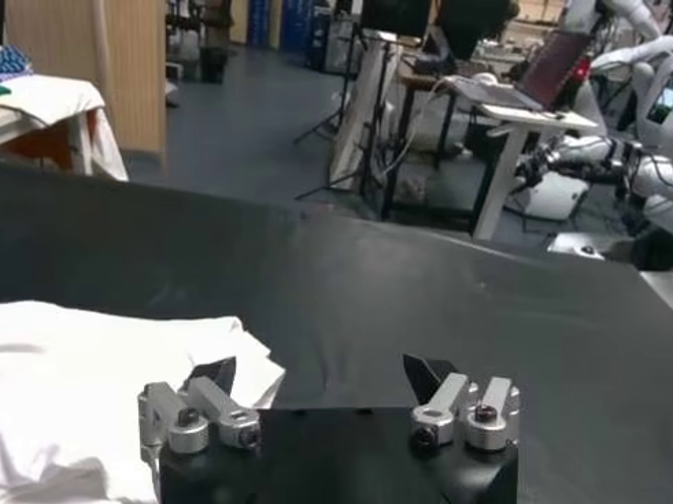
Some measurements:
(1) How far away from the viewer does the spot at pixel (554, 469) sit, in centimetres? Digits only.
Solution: 37.1
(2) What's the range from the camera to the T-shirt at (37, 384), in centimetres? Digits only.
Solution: 31.6
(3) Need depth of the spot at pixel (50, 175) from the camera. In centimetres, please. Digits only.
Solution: 67.0
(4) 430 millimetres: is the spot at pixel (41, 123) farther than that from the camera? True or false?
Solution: true
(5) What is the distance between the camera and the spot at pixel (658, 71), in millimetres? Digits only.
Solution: 1654
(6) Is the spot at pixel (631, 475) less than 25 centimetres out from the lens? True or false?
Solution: false
